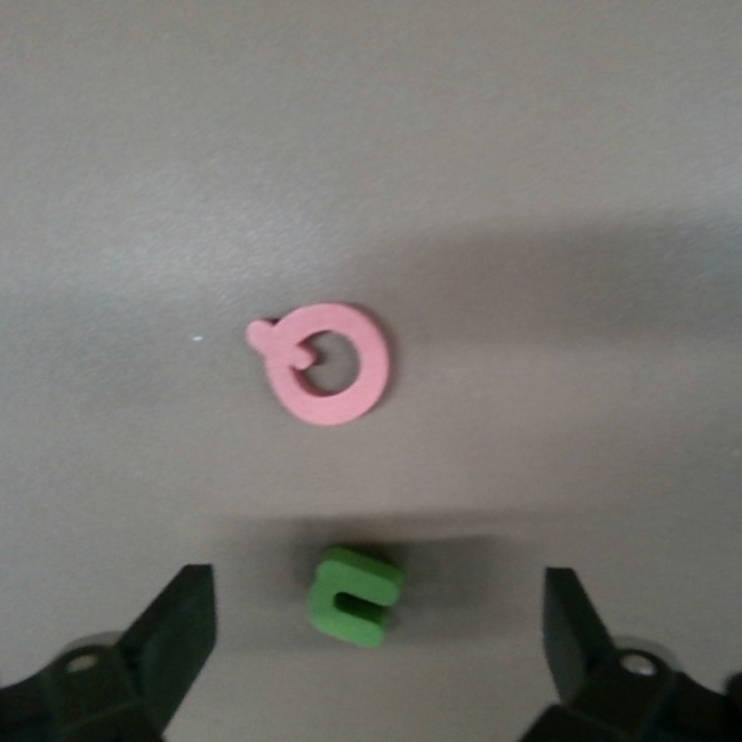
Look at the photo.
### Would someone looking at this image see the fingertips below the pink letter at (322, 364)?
yes

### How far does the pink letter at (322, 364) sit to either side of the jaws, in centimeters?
1.6 left

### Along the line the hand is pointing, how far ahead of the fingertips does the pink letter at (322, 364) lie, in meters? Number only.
0.007

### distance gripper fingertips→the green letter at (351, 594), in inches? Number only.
0.4

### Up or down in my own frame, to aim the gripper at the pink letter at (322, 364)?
up

